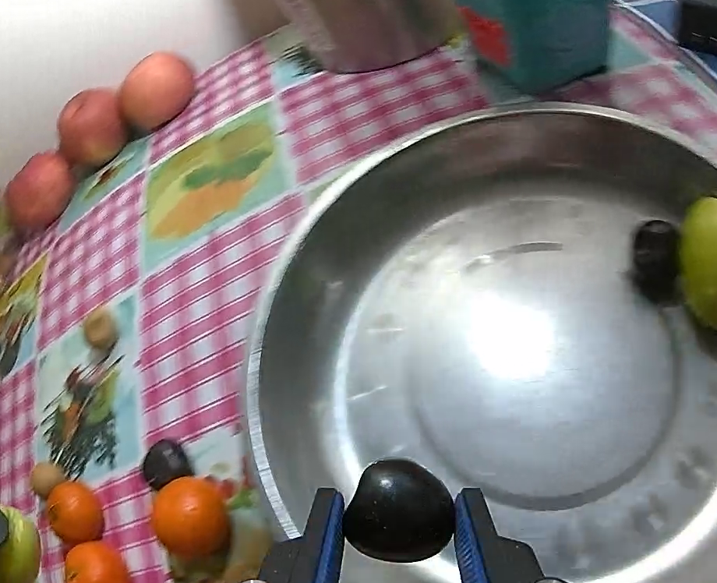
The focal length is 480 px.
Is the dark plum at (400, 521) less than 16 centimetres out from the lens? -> Yes
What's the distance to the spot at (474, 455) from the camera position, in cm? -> The depth is 16.9 centimetres.
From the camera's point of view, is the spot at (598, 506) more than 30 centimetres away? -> No
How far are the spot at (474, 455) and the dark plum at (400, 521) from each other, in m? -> I get 0.076 metres.
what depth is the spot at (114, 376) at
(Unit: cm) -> It's 26.6 centimetres away.
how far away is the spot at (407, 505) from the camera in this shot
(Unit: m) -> The spot at (407, 505) sits about 0.103 metres away.
